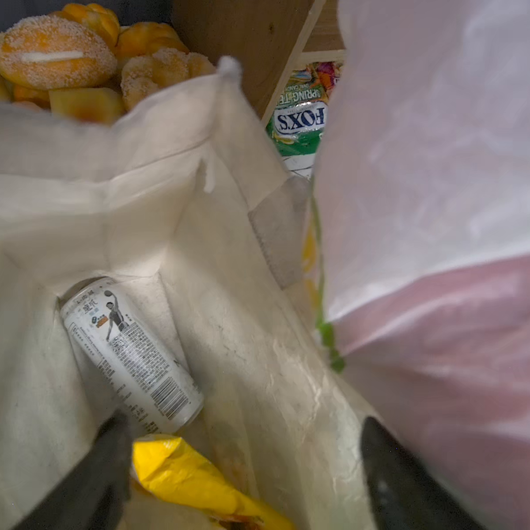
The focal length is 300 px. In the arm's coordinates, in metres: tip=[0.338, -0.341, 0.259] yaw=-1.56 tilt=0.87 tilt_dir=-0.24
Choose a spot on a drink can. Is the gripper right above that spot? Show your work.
Drink can: pixel (154, 385)
Where the gripper would land: (180, 405)
Offset right in the image ≈ -0.024 m
Offset up in the image ≈ 0.015 m
Image right, in the arm's axes = (cos(yaw), sin(yaw)) = (cos(-1.56), sin(-1.56)) = (0.011, -1.000)
Image up, in the arm's axes = (-sin(yaw), cos(yaw)) = (1.000, 0.011)
Move = offset right × image right + offset up × image up = -0.024 × (0.011, -1.000) + 0.015 × (1.000, 0.011) = (0.015, 0.024) m
New position = tip + move = (0.338, -0.341) + (0.015, 0.024) = (0.353, -0.317) m
Length of the move = √(0.015² + 0.024²) = 0.028 m
Lined up (within 0.02 m)? 0.028 ≥ 0.02, so no
